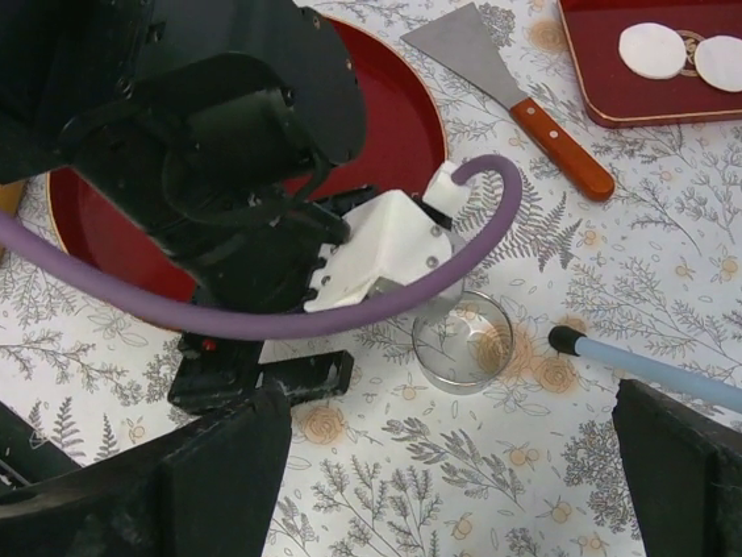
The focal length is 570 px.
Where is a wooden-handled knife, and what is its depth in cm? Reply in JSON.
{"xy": [451, 38], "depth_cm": 52.4}
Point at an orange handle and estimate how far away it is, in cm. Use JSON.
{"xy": [587, 174], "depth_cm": 46.2}
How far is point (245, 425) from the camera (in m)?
0.12
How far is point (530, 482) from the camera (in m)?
0.40
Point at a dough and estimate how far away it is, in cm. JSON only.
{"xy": [653, 46], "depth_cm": 53.0}
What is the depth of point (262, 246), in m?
0.27
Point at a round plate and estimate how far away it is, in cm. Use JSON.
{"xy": [401, 157], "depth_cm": 47.3}
